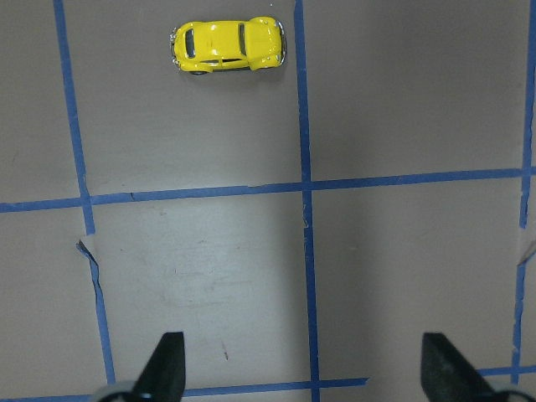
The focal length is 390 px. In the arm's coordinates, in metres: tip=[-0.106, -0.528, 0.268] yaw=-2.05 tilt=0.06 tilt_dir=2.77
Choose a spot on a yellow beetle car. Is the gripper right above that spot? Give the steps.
Yellow beetle car: pixel (203, 48)
Where the gripper would land: (280, 214)
Error right in the image ≈ -0.073 m
Error up in the image ≈ 0.172 m
Image right, in the arm's axes = (cos(yaw), sin(yaw)) = (cos(-2.05), sin(-2.05)) = (-0.461, -0.887)
Image up, in the arm's axes = (-sin(yaw), cos(yaw)) = (0.887, -0.461)
Move = error right × image right + error up × image up = -0.073 × (-0.461, -0.887) + 0.172 × (0.887, -0.461) = (0.186, -0.015) m
Goal = tip + move = (-0.106, -0.528) + (0.186, -0.015) = (0.080, -0.543) m
Length of the move = √(0.186² + (-0.015)²) = 0.187 m
Lined up (within 0.02 m)? 0.187 ≥ 0.02, so no
